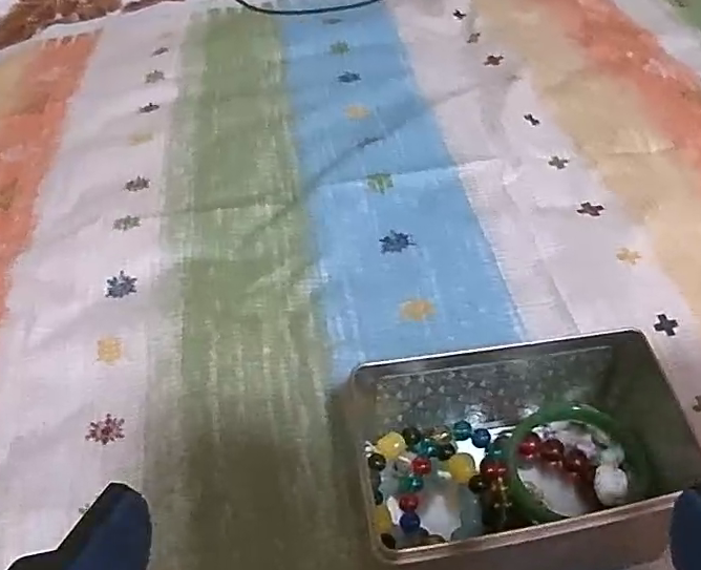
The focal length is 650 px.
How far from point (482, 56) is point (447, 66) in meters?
0.040

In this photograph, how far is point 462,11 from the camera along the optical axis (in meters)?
0.670

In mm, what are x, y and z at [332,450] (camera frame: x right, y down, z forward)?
(-10, 83, 318)

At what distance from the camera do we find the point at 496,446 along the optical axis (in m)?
0.306

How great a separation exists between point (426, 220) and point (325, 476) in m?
0.201

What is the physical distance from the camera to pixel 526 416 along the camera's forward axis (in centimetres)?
31.5

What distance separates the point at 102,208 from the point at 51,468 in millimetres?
224

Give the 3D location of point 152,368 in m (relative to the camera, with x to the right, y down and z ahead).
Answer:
(-0.115, 0.048, 0.361)

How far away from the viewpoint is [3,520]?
0.950 ft

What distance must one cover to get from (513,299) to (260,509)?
0.195 metres

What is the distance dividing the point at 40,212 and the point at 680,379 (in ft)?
1.553

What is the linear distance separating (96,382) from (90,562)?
286mm

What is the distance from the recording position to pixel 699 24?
0.677m

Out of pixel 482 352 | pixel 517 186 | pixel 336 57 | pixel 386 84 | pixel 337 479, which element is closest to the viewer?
pixel 482 352

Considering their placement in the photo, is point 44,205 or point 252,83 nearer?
point 44,205

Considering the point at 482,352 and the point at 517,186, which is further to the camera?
the point at 517,186

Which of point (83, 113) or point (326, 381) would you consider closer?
point (326, 381)

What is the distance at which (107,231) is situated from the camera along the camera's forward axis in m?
0.450

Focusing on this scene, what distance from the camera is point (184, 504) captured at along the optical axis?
296mm

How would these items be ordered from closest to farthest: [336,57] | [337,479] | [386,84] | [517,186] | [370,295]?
[337,479]
[370,295]
[517,186]
[386,84]
[336,57]

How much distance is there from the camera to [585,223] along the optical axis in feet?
1.391

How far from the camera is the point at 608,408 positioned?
0.309m

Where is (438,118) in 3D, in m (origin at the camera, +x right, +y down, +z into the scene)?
(0.071, -0.139, 0.520)
